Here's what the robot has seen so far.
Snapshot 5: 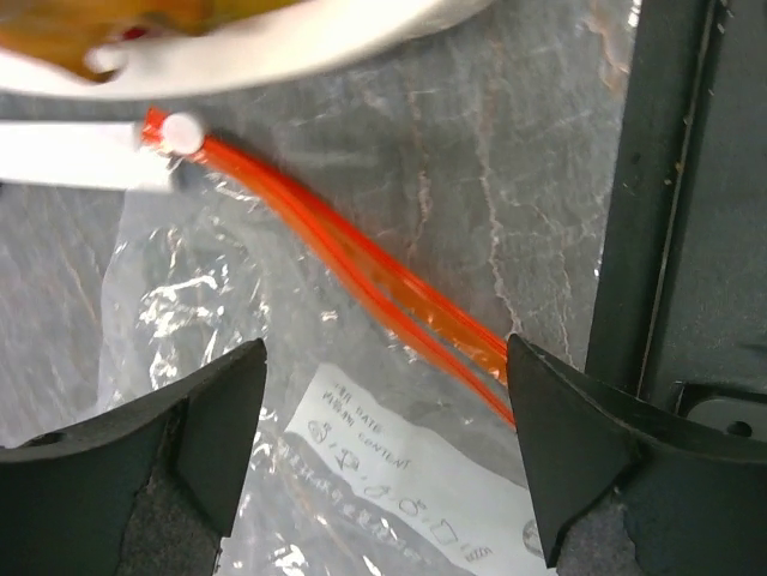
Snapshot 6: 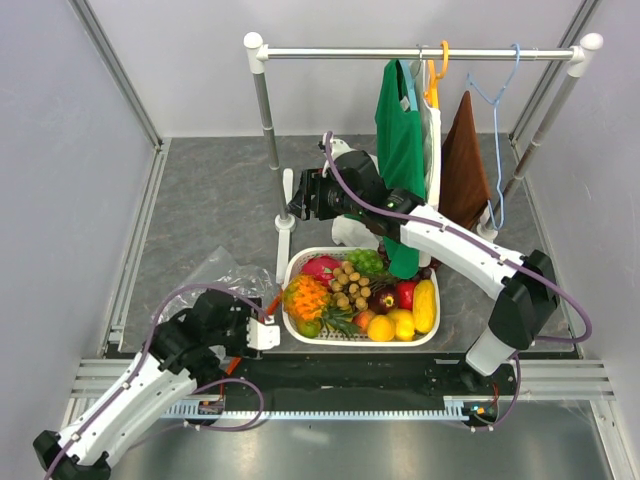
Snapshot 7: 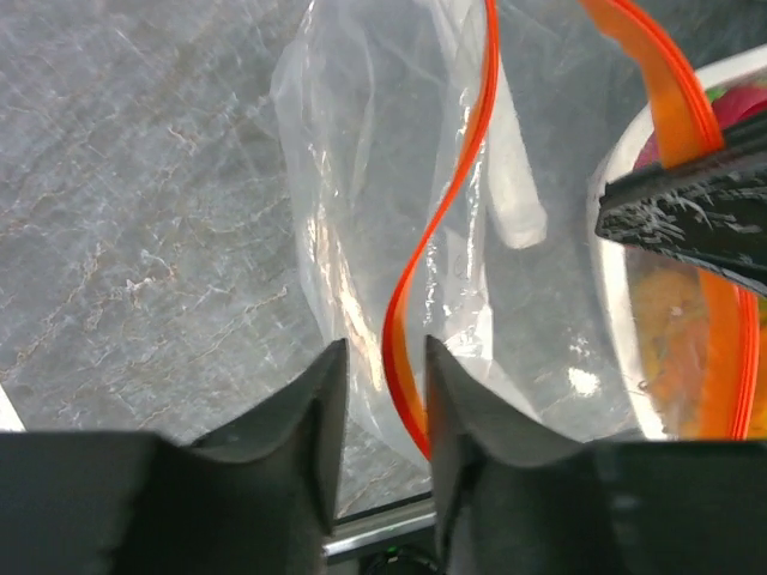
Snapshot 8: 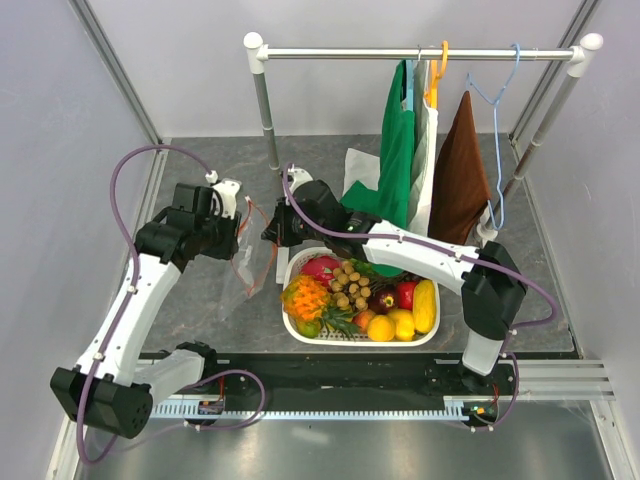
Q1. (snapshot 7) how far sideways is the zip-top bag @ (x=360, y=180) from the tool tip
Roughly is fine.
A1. 18 mm left

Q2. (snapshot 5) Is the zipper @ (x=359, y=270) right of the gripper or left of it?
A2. left

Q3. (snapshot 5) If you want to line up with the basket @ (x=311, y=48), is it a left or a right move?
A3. left

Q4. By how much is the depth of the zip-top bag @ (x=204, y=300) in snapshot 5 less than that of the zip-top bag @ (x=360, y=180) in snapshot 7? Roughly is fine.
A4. 87 mm

